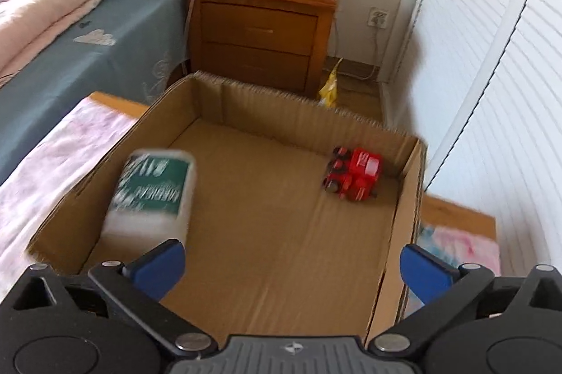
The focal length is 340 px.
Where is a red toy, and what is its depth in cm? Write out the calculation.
Location: (353, 172)
Edge pixels: (327, 168), (378, 179)
Apparent span = sqrt((378 - 327)^2 + (179 - 168)^2) = 52 px
Physical span: about 4.9 cm
Depth = focal length * physical span / apparent span = 340 * 4.9 / 52 = 32.0 cm
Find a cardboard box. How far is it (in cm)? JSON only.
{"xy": [283, 257], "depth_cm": 27.5}
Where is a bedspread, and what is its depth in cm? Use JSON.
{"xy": [85, 145], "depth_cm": 34.4}
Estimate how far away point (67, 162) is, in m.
0.326
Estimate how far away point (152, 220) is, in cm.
22.9
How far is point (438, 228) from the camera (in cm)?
32.4
